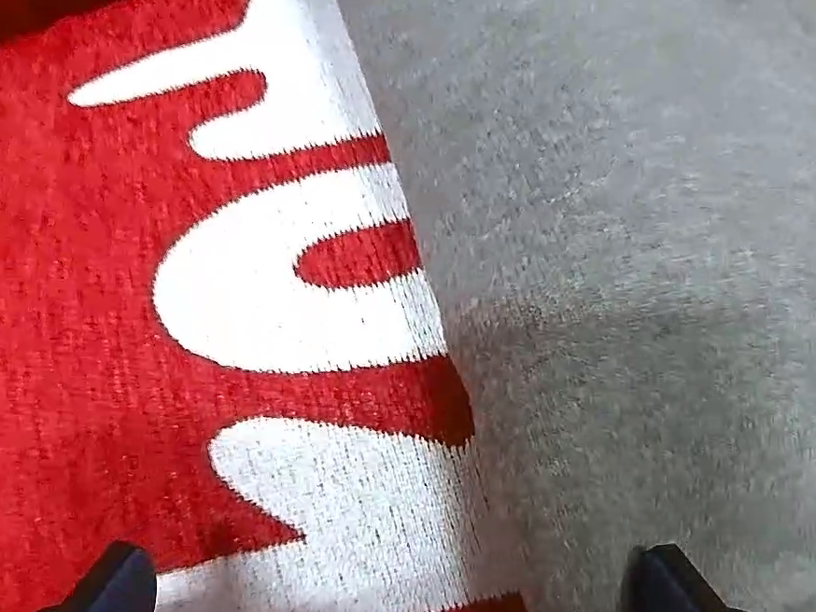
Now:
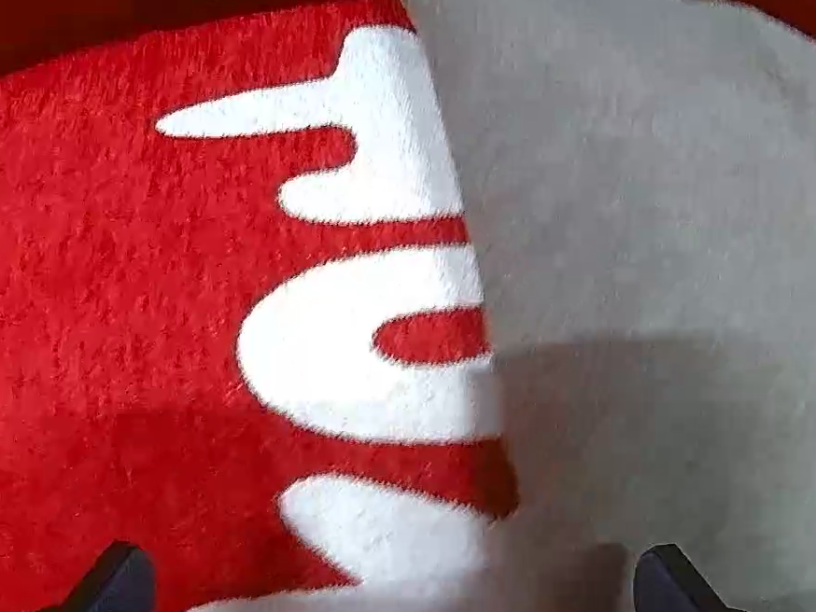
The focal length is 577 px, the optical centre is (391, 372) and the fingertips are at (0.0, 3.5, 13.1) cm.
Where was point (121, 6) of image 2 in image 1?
out of view
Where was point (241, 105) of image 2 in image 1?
[150, 67]
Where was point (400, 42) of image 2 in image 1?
out of view
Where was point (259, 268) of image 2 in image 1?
[171, 214]
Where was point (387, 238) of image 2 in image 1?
[303, 165]
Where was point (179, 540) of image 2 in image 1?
[105, 513]
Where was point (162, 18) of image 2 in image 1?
[72, 4]
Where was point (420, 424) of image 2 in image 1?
[354, 349]
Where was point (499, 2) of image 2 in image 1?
out of view
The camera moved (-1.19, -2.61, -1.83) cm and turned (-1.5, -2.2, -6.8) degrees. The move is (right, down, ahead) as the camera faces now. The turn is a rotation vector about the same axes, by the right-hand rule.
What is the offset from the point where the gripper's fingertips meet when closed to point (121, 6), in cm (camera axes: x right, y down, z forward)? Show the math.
In image 1: out of view, so can't triangulate
Estimated depth ≈ 18.6 cm
Right of the camera ≈ -11.3 cm
Down from the camera ≈ -15.3 cm
Offset = (right, down, depth) - fingertips = (-11.3, -15.3, 18.6) - (0.0, 3.5, 13.1) = (-11.3, -18.8, 5.5) cm
Between the fingers? no
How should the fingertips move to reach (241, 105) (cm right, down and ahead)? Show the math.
In image 1: (150, 67)
Lens distortion: too large to triangulate
Estimated depth ≈ 19.7 cm
Right of the camera ≈ -5.7 cm
Down from the camera ≈ -10.1 cm
Offset = (right, down, depth) - fingertips = (-5.7, -10.1, 19.7) - (0.0, 3.5, 13.1) = (-5.7, -13.6, 6.6) cm
Between the fingers? no
